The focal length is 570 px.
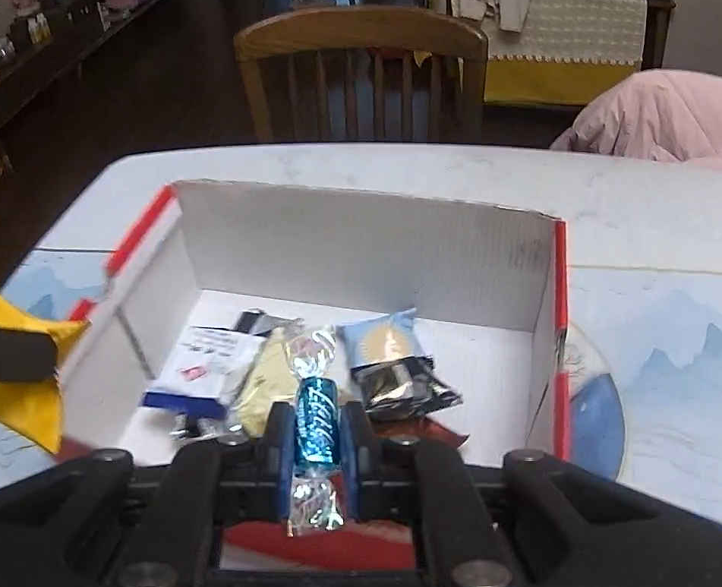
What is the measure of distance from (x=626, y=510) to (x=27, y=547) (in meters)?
0.081

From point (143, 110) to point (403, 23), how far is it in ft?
6.102

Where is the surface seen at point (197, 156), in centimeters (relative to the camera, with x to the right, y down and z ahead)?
(-18.7, -15.8, 62.0)

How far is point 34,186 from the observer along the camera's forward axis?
77.36 inches

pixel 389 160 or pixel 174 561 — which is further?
pixel 389 160

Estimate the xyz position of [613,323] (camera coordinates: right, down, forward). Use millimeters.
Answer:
(198, 24, 413)

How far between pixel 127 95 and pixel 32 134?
51.5 centimetres

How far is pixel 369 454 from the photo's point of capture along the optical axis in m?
0.104

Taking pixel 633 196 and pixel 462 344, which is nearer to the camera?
pixel 462 344

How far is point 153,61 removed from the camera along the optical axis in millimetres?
2829

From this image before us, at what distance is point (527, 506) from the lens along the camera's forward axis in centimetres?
7.9

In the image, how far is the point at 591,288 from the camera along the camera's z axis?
1.444 feet

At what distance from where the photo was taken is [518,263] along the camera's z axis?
1.210 feet

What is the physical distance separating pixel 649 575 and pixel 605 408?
1.109 feet

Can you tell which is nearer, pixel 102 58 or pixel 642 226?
pixel 642 226

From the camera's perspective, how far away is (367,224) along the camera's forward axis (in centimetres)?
38.0

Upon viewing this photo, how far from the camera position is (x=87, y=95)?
8.450 feet
